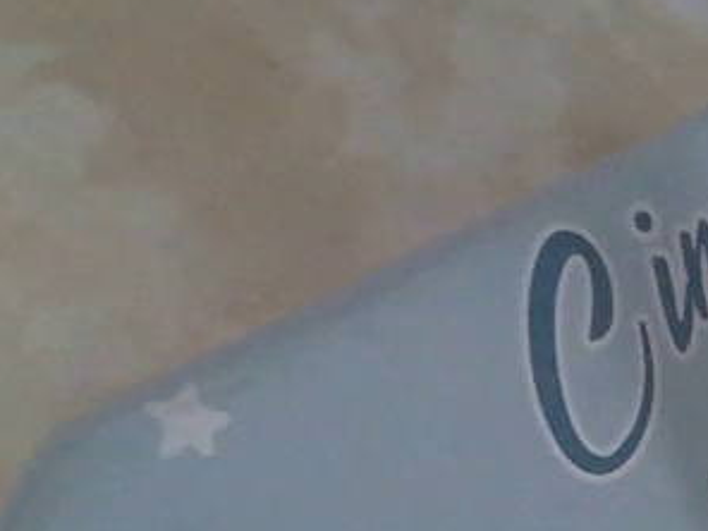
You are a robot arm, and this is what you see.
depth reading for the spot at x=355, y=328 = 4 inches
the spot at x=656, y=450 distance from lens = 4 inches
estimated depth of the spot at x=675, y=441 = 4 inches
